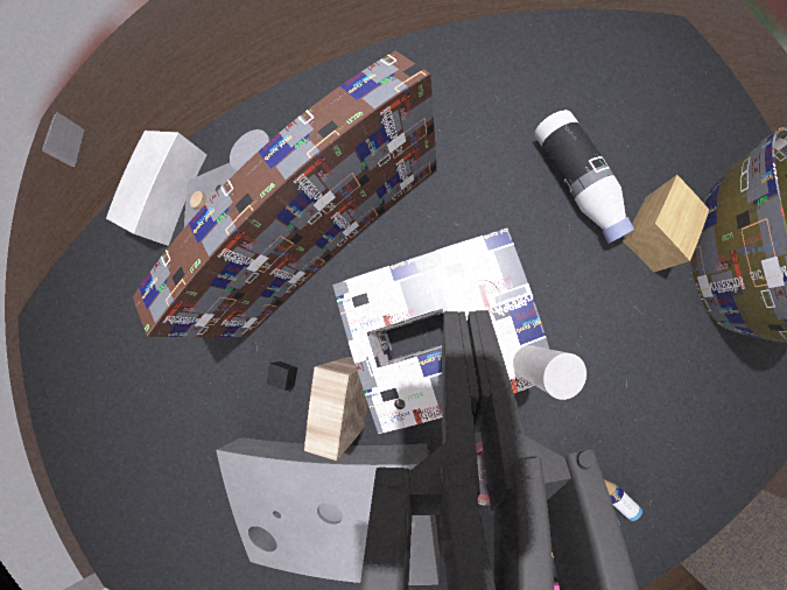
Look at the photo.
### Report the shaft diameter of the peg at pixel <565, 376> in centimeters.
2.2

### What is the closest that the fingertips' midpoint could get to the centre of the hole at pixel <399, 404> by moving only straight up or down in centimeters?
6.3

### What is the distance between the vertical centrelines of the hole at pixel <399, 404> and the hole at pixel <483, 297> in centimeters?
9.1

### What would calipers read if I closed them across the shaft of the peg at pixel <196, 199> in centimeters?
2.0

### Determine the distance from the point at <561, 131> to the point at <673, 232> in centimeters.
14.0

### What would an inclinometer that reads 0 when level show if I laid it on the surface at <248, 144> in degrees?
0

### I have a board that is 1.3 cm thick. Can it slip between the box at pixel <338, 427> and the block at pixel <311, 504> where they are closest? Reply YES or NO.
YES

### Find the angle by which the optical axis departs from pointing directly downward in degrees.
11

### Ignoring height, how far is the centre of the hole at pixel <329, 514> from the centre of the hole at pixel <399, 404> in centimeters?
13.7

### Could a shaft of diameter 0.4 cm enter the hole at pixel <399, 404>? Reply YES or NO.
YES

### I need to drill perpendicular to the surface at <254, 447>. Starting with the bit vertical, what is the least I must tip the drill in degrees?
90

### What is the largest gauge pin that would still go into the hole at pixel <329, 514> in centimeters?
2.4

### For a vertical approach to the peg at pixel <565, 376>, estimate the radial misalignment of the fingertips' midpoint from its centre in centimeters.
5.4

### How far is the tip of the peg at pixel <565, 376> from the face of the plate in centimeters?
6.8

